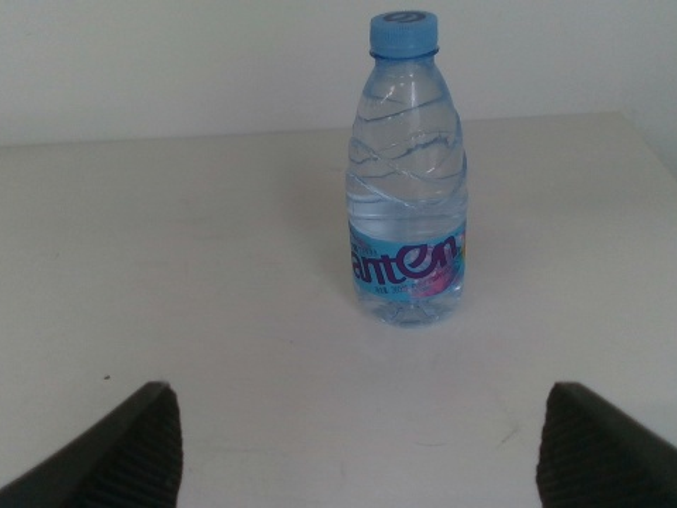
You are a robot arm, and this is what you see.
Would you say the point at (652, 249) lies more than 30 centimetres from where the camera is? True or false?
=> true
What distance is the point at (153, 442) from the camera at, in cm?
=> 10.1 centimetres
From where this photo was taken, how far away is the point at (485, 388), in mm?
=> 327 millimetres
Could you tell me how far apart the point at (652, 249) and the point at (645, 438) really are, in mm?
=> 361 millimetres
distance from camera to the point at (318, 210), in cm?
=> 49.3 centimetres
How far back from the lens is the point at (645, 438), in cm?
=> 9.4 centimetres
